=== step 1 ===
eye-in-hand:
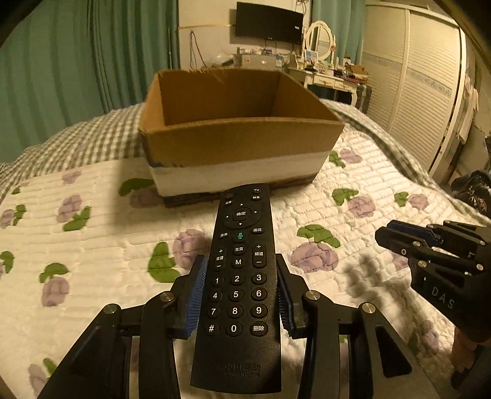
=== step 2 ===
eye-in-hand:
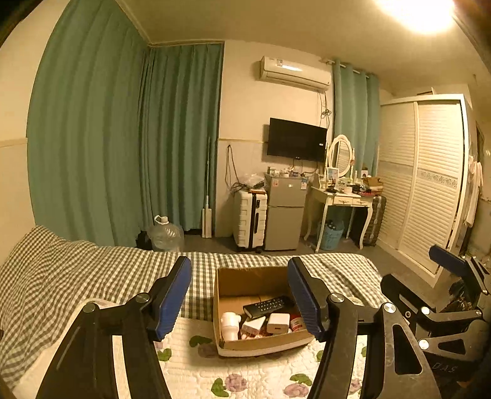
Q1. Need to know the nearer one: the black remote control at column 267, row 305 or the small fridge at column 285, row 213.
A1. the black remote control

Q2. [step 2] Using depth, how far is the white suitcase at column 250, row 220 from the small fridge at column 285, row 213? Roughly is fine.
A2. about 37 centimetres

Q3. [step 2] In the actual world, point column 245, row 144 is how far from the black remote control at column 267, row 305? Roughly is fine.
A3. about 190 centimetres

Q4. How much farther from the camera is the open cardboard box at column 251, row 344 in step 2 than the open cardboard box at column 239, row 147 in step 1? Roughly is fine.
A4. 9 centimetres

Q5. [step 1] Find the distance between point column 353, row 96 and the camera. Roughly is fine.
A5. about 168 centimetres

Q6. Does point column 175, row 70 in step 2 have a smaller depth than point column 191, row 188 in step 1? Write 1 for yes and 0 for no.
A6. 0

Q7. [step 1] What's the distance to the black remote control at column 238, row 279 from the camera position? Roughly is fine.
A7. about 9 centimetres

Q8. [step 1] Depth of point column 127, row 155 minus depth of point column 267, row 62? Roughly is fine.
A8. about -115 centimetres

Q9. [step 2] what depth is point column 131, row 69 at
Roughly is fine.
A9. about 136 centimetres

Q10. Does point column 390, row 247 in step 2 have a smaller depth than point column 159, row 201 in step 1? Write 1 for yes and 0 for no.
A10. 0

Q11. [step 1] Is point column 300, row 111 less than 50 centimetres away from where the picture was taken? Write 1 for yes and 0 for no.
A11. 1

